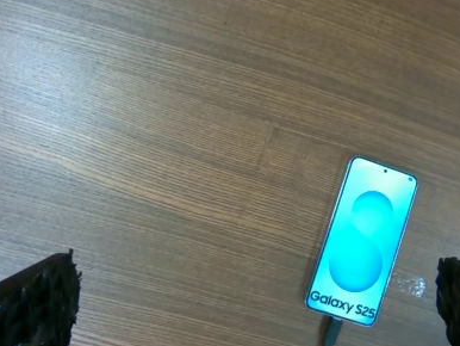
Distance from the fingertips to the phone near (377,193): 28.7 cm.
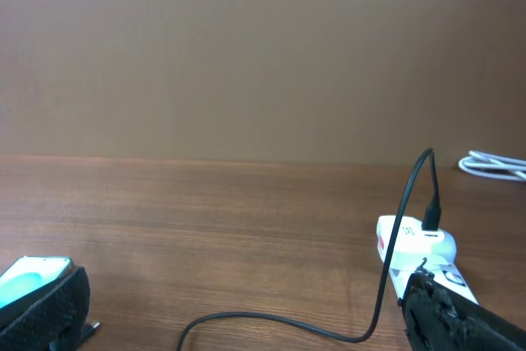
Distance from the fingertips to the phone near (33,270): 37.1 cm.
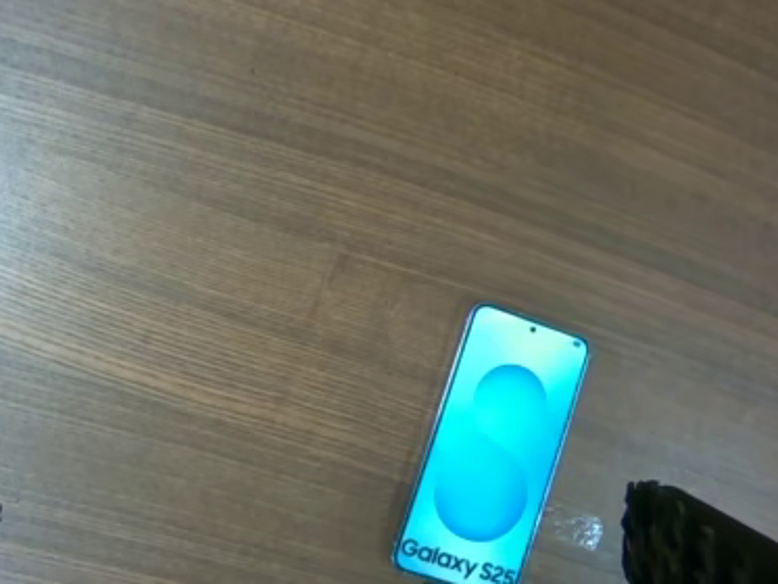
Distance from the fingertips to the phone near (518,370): 28.7 cm.
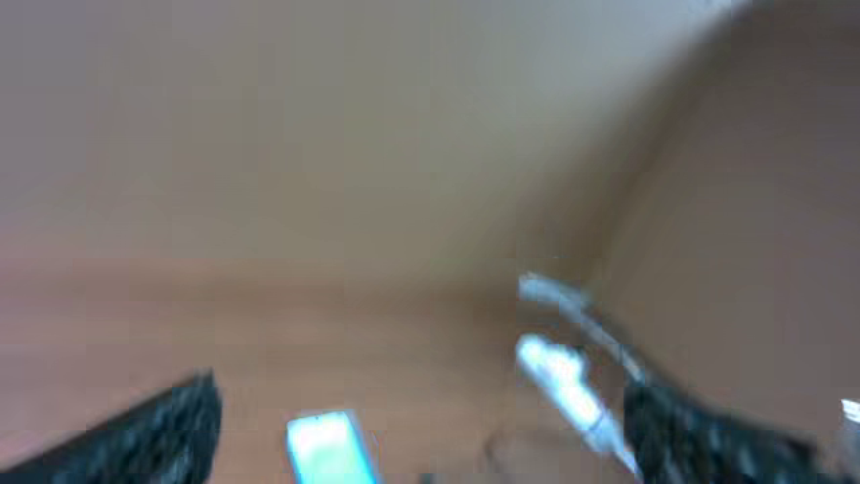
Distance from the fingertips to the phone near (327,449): 38.9 cm.
